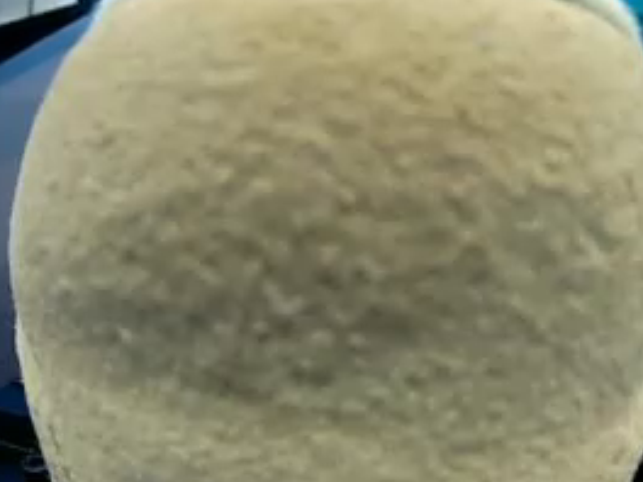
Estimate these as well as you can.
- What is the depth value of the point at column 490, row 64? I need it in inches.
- Around 1.7 inches.
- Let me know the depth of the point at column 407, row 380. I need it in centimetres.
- Around 4.6 centimetres.
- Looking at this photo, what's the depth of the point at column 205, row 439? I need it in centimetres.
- Around 4.9 centimetres.
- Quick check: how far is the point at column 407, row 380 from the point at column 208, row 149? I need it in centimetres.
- Around 2.7 centimetres.
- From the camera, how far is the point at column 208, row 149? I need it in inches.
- Around 1.7 inches.
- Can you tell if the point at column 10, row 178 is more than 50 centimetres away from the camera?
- No.
